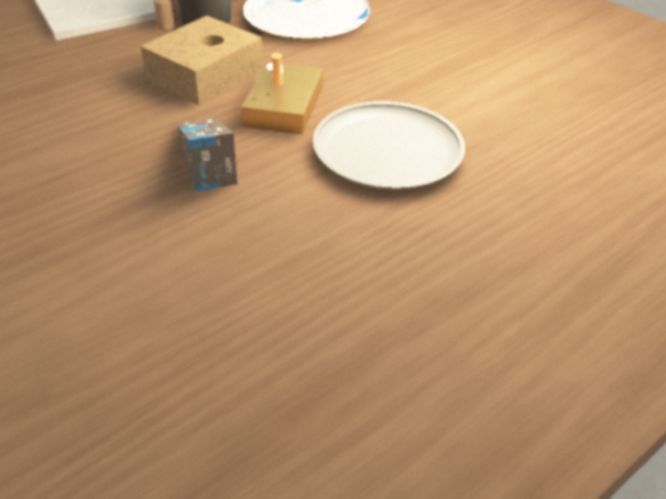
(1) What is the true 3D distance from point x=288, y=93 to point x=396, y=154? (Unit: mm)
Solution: ~149 millimetres
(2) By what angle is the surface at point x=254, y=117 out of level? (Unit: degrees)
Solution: ~90 degrees
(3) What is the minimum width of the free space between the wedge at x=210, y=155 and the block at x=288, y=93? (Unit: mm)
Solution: ~28 millimetres
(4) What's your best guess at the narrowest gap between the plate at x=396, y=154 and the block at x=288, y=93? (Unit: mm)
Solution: ~17 millimetres
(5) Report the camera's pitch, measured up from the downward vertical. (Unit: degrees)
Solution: ~47 degrees
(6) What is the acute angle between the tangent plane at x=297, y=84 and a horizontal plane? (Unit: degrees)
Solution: ~0 degrees
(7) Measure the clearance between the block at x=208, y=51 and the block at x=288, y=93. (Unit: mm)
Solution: ~22 millimetres
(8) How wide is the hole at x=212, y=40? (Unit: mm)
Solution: ~31 millimetres
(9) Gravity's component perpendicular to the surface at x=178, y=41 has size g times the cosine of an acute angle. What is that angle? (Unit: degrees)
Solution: ~0 degrees
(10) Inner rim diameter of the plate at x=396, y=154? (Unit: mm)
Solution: ~154 millimetres
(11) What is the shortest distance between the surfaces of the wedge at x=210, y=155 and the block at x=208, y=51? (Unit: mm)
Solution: ~32 millimetres
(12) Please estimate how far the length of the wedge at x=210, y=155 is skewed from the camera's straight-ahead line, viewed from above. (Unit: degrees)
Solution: ~20 degrees
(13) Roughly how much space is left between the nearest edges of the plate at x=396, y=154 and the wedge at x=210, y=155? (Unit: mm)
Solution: ~88 millimetres
